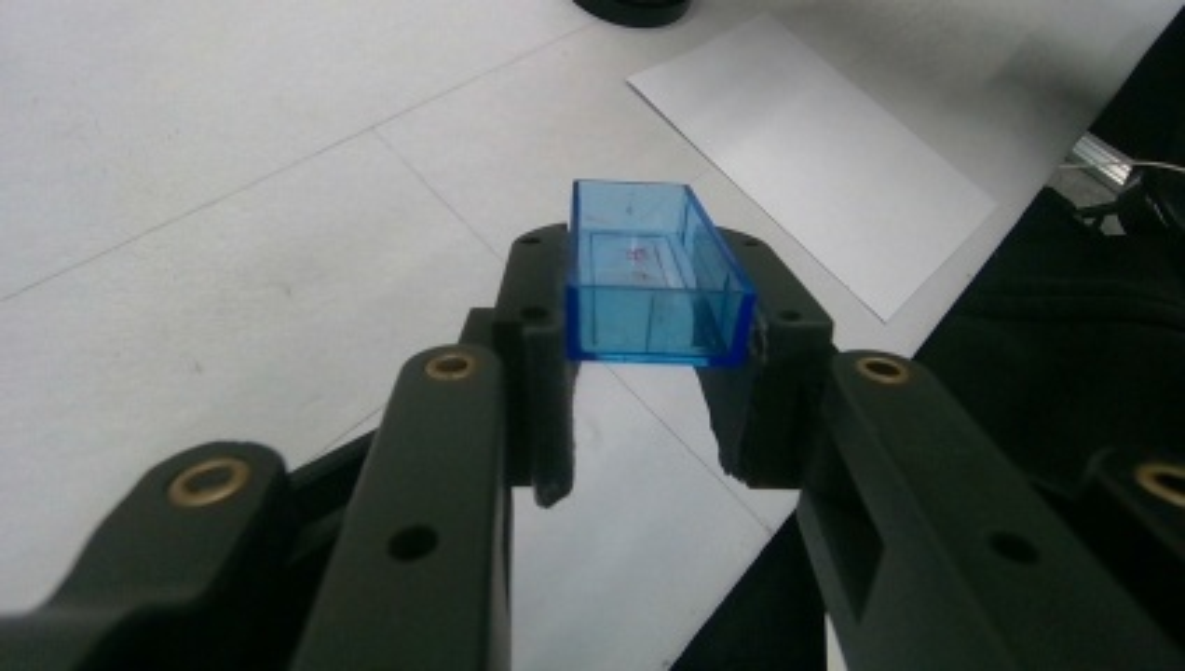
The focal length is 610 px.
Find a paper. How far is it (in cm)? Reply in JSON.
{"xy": [825, 160], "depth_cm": 26.9}
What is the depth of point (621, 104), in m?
0.259
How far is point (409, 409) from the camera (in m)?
0.070
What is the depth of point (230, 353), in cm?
17.6
